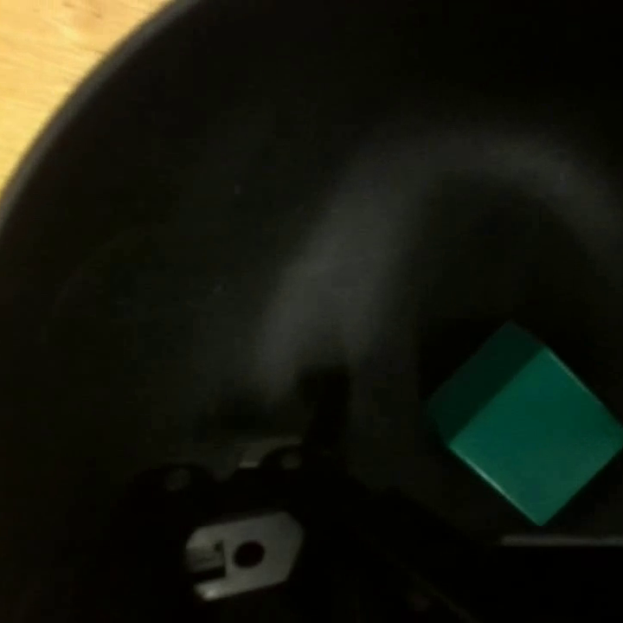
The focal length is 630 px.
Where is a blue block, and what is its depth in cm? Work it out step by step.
Location: (540, 437)
Endpoints: (465, 364), (585, 486)
Span in pixels = √((585 − 465)² + (486 − 364)²) = 171 px
Real span ≈ 3.8 cm
Distance from the camera = focal length × real span ÷ span in pixels = 630 × 3.8 ÷ 171 = 14.0 cm
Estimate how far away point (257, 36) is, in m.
0.094
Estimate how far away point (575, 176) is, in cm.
14.5
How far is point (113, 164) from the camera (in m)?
0.100
